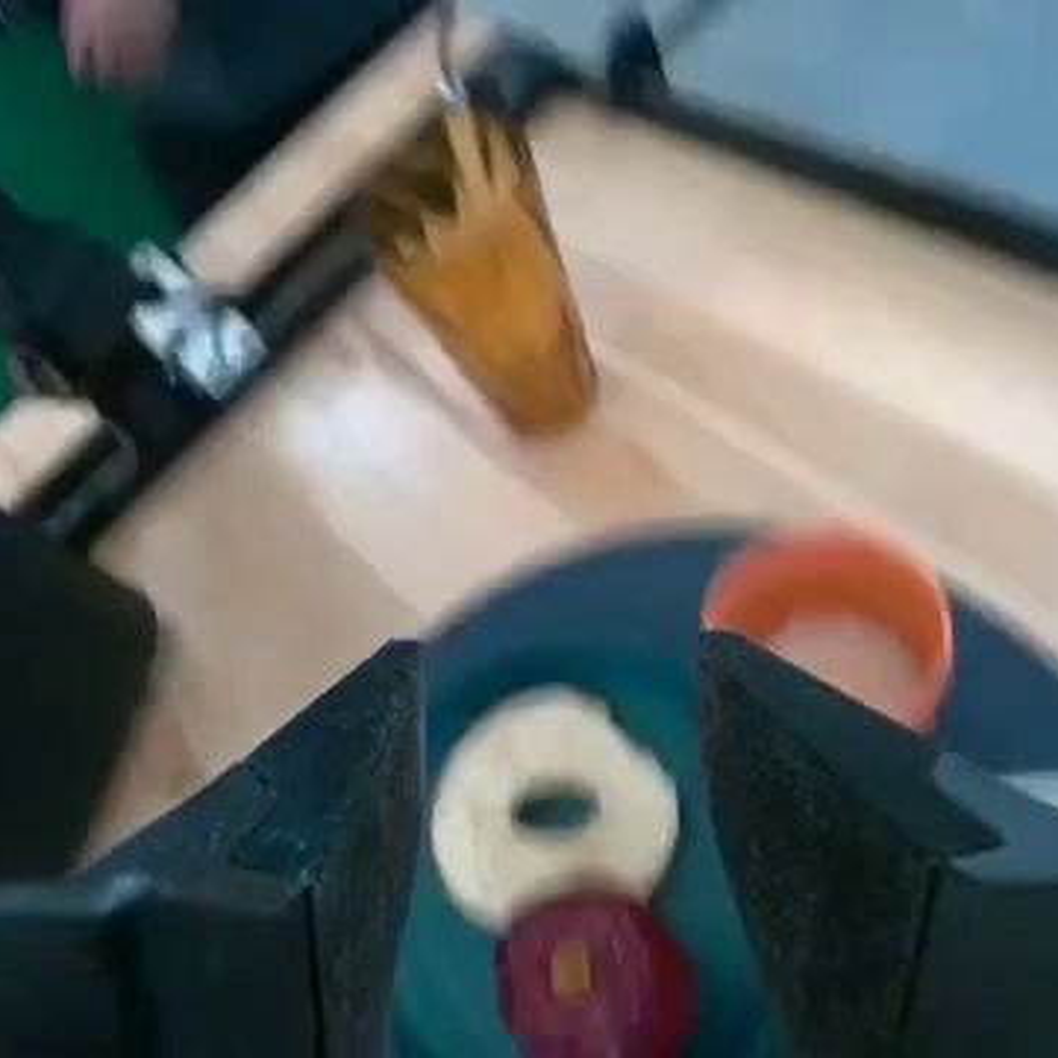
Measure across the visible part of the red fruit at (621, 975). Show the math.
Actual size ≈ 6.7 cm
Endpoints: (498, 975), (692, 975)
Apparent size = 692 − 498 = 194 px
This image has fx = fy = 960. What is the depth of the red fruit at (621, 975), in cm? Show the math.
Depth = focal length × actual size ÷ apparent size = 960 × 6.7 ÷ 194 = 33.2 cm
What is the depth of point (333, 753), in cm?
7.5
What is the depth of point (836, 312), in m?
0.506
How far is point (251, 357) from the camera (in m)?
0.657
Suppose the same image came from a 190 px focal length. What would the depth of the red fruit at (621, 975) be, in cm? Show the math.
Depth = focal length × actual size ÷ apparent size = 190 × 6.7 ÷ 194 = 6.6 cm
